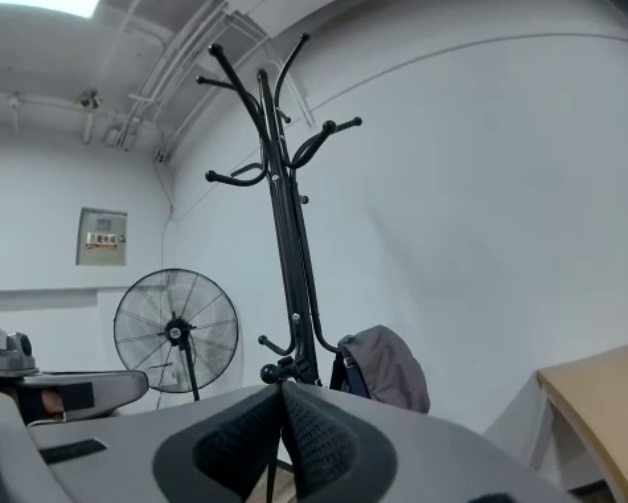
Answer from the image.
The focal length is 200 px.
Operator: Calculate the distance from point (x=459, y=363) to point (x=357, y=434). (in m) Return JSON.
Robot: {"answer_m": 0.886}
Operator: Calculate the distance from point (x=357, y=384) to point (x=295, y=313). (in m) Return JSON.
Robot: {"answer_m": 0.161}
Operator: Calculate the distance from point (x=159, y=216) to point (x=299, y=399). (in m) Return JSON.
Robot: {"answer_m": 2.718}
